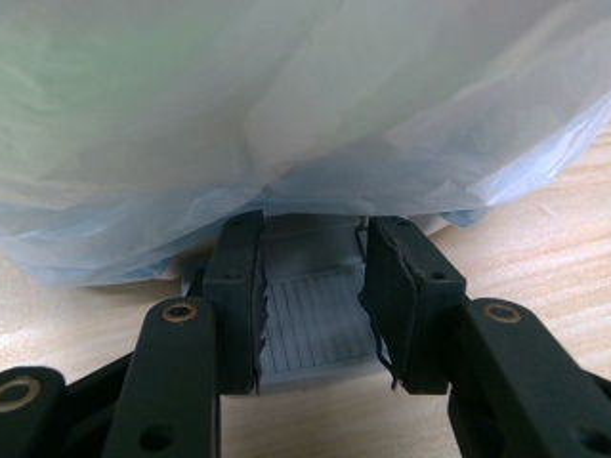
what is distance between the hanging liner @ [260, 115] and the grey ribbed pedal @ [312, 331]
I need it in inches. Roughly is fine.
It's about 2 in.
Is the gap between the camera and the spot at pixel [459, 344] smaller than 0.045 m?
nope
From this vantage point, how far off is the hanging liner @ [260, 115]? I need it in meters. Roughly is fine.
Somewhere near 0.07 m.
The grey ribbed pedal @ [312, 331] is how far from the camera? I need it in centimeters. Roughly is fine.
It's roughly 10 cm from the lens.
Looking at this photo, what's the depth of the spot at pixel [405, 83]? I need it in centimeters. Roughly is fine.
7 cm from the camera.
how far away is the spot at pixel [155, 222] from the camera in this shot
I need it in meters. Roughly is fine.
Roughly 0.09 m from the viewpoint.
